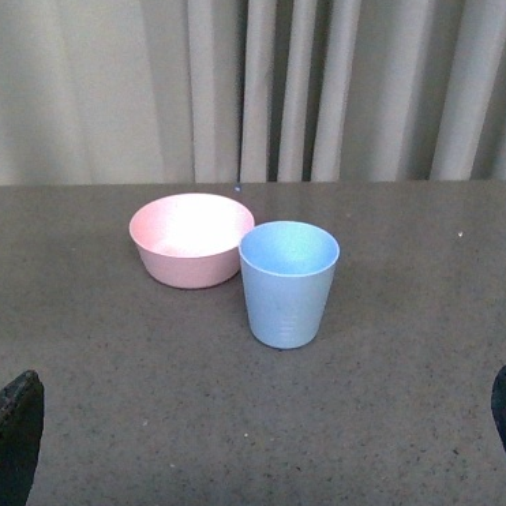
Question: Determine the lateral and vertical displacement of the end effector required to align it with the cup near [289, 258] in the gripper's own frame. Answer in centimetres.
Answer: It's 4.9 cm to the right and 15.8 cm down in the gripper's frame.

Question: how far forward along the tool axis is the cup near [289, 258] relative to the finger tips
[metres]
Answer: About 0.323 m, forward only.

